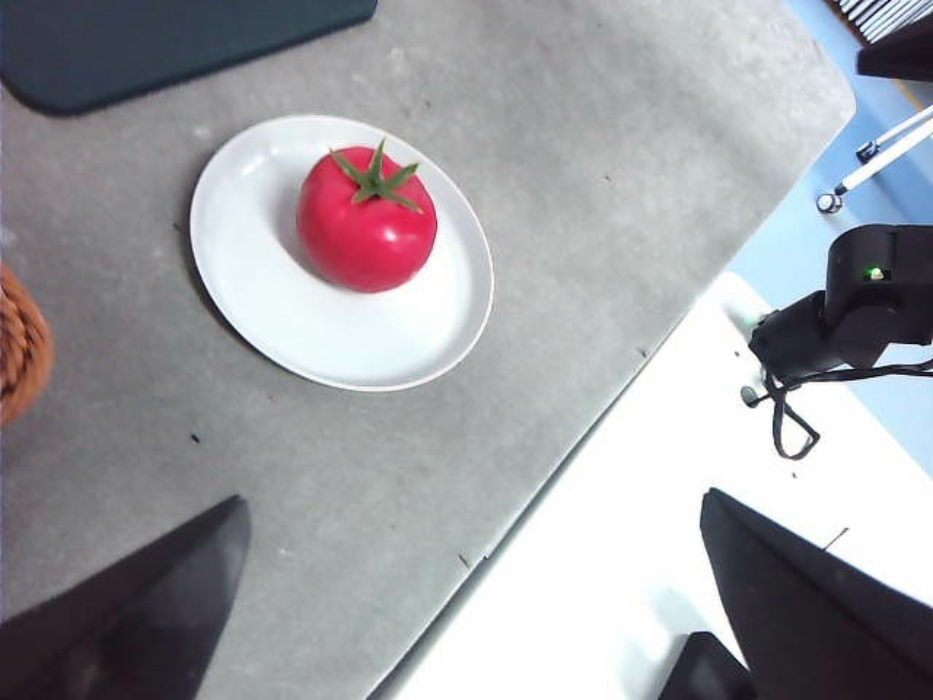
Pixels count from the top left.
**Which side of the frame should the arm head for if it wants to touch the basket @ (26, 349): right or left?**
Left

**Facing the same way as the lens, would the basket @ (26, 349) be off to your right or left?**
Left

